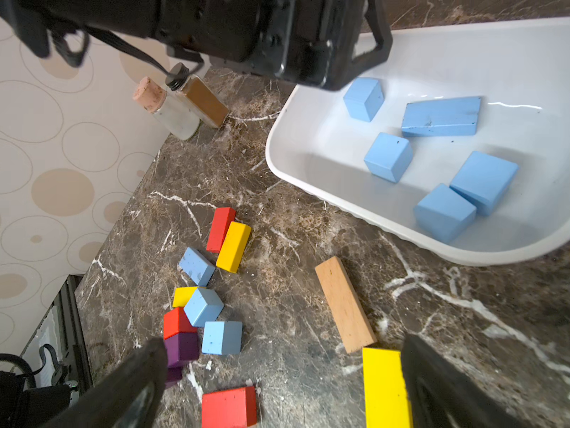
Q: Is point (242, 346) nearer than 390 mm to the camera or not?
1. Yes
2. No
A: 1
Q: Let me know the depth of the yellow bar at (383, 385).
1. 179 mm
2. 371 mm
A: 1
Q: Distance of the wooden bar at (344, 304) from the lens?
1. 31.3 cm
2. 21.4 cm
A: 2
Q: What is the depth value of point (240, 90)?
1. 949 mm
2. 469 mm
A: 2
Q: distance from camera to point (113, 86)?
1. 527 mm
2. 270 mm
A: 1
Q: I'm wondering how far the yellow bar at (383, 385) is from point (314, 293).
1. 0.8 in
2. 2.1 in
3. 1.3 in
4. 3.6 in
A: 4
